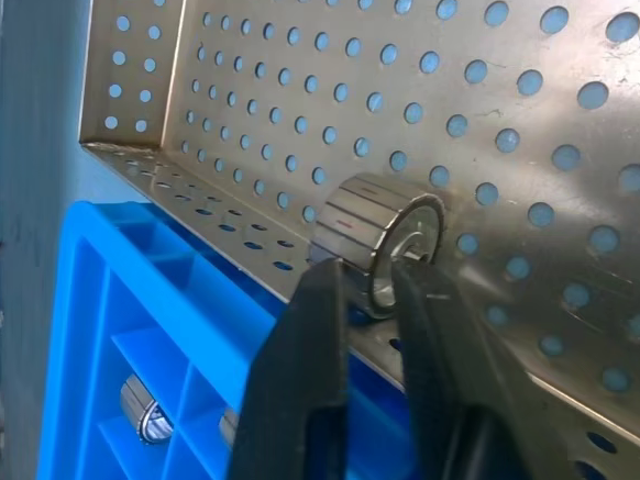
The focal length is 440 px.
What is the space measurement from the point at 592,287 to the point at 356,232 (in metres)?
0.056

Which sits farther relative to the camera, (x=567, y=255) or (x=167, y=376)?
(x=167, y=376)

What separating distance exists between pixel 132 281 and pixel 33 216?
0.911 feet

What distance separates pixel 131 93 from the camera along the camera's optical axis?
204mm

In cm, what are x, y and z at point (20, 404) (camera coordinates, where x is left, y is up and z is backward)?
(29.6, -16.3, -42.5)

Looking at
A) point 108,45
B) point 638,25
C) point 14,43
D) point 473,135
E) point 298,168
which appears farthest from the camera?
point 14,43

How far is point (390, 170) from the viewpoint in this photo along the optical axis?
0.131 m

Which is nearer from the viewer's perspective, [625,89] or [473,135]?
[625,89]

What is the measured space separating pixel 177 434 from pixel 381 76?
0.142 metres

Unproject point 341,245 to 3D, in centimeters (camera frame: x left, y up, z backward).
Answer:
(-0.6, -0.1, -11.3)

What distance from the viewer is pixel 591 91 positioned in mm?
96

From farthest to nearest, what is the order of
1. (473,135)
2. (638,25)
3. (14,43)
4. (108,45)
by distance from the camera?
(14,43) → (108,45) → (473,135) → (638,25)

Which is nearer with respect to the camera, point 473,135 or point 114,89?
point 473,135

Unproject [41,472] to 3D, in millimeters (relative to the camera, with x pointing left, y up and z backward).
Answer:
(141, -118, -218)

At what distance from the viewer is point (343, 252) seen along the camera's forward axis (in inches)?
4.43

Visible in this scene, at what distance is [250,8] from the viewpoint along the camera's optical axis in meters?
0.168

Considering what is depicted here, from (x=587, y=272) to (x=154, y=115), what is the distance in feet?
0.644

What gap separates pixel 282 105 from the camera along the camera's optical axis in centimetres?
16.0

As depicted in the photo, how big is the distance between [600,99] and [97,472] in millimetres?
255

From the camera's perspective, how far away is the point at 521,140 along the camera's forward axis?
10.6 cm

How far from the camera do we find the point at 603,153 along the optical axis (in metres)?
0.096

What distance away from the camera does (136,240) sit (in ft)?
0.469

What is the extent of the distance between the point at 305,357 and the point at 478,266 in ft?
0.224
